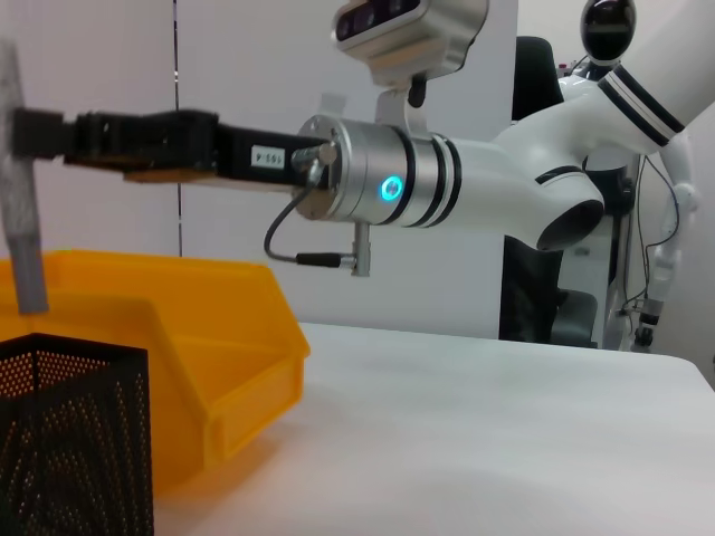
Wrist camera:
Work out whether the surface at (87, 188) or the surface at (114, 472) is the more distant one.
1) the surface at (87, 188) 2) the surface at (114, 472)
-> 1
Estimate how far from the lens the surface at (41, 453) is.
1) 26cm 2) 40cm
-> 1
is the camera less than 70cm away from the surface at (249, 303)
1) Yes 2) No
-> 1
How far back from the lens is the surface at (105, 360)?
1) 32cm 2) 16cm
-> 1
